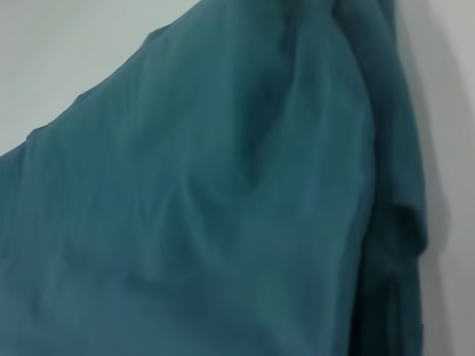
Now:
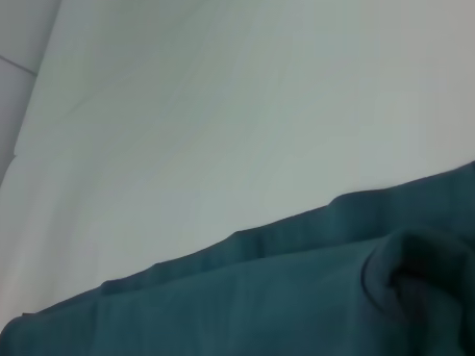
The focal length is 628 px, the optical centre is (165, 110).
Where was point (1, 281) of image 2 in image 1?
out of view
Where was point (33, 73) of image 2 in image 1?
out of view
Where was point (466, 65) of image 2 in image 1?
out of view
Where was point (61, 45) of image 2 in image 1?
out of view
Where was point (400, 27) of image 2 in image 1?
out of view
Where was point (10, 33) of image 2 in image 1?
out of view
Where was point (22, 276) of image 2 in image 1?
out of view
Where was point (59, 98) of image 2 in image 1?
out of view
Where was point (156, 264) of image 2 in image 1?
[77, 93]
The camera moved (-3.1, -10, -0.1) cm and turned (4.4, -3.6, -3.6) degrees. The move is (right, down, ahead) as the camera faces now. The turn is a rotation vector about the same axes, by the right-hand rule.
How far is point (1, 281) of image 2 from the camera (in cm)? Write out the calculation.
Match in image 1: out of view, so can't triangulate
Depth ≈ 82.4 cm
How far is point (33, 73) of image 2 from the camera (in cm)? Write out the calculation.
Match in image 1: out of view, so can't triangulate
Depth ≈ 118.0 cm
